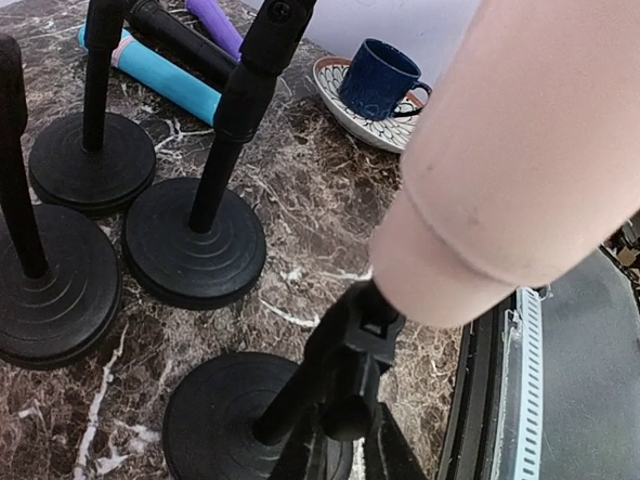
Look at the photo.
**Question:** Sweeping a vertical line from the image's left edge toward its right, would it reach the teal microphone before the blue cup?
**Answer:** Yes

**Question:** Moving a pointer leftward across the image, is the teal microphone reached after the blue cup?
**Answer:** Yes

